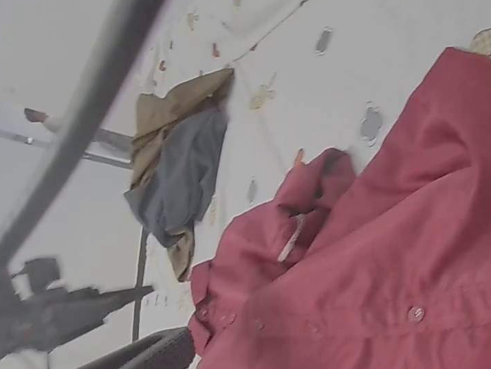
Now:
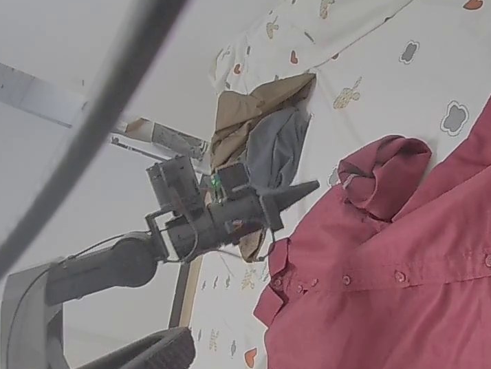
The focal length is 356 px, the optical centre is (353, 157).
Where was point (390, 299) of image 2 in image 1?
[307, 350]
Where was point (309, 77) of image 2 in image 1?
[228, 72]
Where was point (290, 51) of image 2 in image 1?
[211, 44]
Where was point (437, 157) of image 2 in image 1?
[355, 176]
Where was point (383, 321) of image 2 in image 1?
out of view
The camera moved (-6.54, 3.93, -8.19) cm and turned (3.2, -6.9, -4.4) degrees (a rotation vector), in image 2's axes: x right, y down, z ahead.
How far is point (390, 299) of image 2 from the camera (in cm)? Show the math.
Match in image 1: (307, 350)
Lens distortion: too large to triangulate
Depth by eye ≈ 42.9 cm
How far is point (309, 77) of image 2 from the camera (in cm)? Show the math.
Match in image 1: (228, 72)
Lens distortion: too large to triangulate
Depth by eye ≈ 91.4 cm
